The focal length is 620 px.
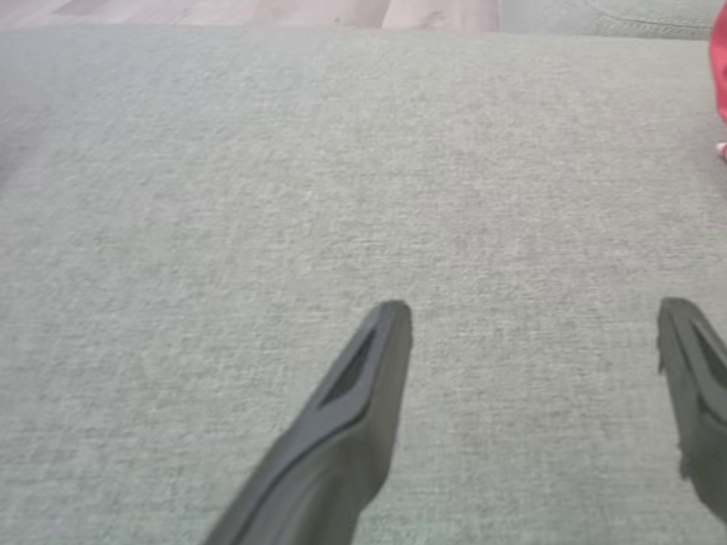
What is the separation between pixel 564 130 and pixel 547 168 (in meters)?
0.031

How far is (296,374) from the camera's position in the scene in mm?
164

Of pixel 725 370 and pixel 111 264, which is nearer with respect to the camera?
pixel 725 370

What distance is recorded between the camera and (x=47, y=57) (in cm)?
35.0

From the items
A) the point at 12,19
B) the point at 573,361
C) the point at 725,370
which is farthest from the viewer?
the point at 12,19

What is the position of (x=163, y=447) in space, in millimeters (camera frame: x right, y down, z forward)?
(-43, 39, 154)

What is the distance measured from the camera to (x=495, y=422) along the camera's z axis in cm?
14.5

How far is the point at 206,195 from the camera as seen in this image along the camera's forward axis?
0.227m

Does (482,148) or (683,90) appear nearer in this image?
(482,148)

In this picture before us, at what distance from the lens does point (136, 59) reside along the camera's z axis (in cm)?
34.1

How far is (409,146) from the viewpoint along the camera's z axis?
0.239 metres

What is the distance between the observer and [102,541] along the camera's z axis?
141 millimetres

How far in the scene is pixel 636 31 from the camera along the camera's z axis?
19.70 inches

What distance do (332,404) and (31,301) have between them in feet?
0.454

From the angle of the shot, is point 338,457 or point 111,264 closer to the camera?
point 338,457

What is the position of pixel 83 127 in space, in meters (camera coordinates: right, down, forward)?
(-0.107, -0.057, 0.279)

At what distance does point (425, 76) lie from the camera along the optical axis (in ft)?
0.972

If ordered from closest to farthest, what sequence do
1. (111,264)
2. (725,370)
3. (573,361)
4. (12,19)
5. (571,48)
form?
(725,370), (573,361), (111,264), (571,48), (12,19)

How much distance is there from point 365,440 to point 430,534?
0.188 feet

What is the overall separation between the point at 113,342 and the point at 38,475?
0.037 m

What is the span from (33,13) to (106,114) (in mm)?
1489

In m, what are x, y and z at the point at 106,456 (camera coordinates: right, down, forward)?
(-0.055, 0.041, 0.155)

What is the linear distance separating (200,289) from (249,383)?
3.9 centimetres
